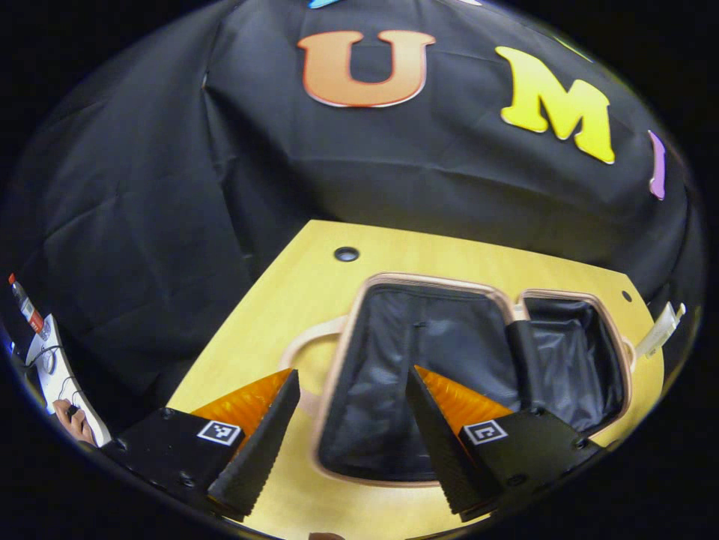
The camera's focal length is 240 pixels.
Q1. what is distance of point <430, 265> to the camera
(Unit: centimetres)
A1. 41.9

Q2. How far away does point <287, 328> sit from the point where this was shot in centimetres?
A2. 27.7

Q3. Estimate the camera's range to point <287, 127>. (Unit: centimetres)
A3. 42.9

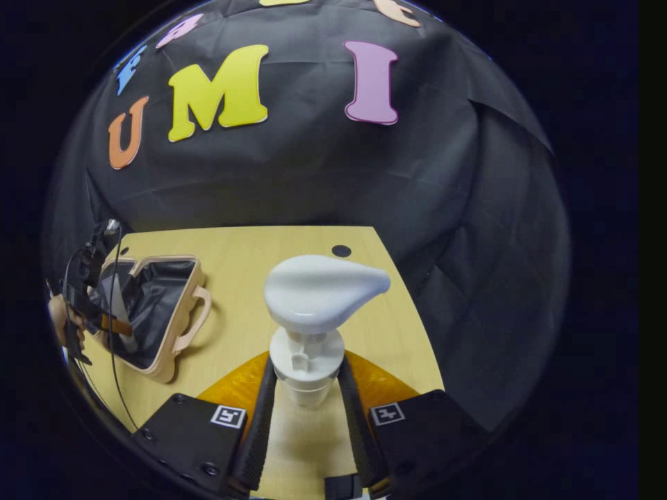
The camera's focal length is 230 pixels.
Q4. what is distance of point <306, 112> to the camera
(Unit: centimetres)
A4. 50.7

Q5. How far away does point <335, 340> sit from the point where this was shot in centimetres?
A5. 11.2

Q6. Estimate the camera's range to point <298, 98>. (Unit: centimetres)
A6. 48.0

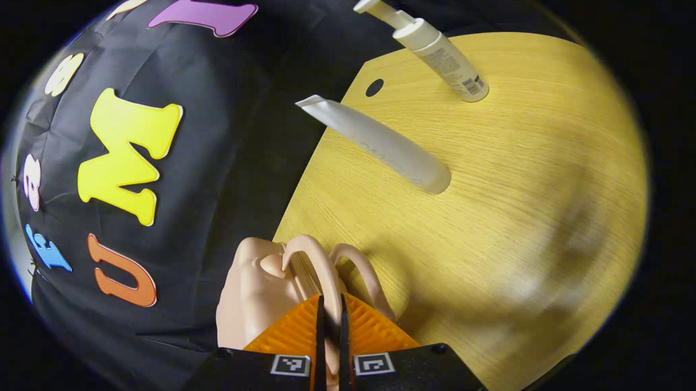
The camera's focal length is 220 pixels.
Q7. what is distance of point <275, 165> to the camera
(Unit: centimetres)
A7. 51.5

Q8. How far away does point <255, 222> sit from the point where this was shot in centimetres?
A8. 54.0

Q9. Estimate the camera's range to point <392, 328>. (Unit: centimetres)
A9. 8.9

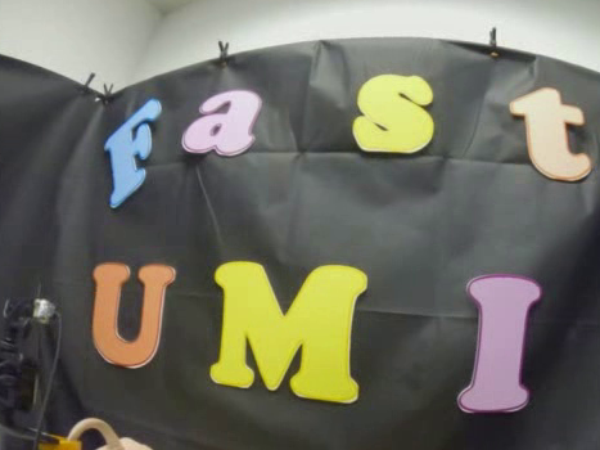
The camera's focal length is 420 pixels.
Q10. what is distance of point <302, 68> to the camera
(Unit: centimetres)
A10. 110.9

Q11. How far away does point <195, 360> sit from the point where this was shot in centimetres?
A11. 92.6

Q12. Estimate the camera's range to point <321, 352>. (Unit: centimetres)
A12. 81.3

